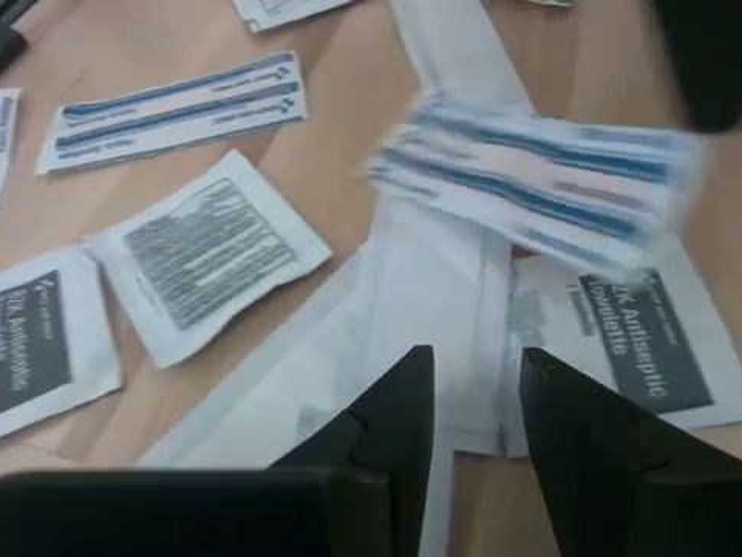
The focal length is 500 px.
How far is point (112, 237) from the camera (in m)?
0.149
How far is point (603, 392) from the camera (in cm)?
8.1
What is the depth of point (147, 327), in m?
0.133
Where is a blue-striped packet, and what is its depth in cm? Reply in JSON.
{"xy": [232, 102], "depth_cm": 17.5}
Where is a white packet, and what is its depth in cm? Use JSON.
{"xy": [221, 242], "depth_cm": 14.4}
